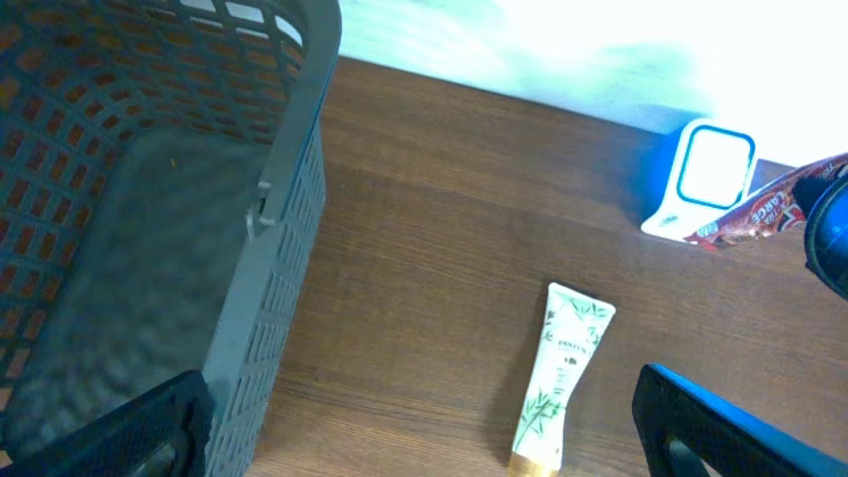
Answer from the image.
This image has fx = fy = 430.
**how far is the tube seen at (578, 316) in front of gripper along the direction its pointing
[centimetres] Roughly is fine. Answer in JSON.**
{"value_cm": 33}

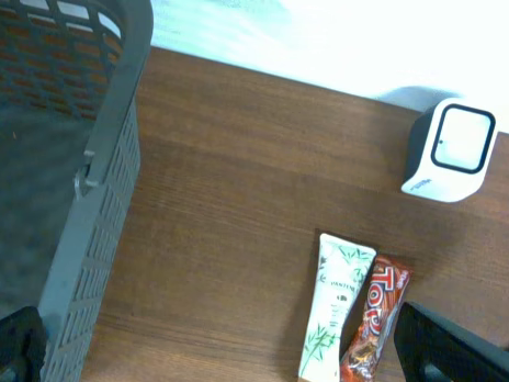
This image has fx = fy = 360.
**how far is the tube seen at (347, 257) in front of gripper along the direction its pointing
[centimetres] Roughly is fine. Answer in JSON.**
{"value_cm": 33}

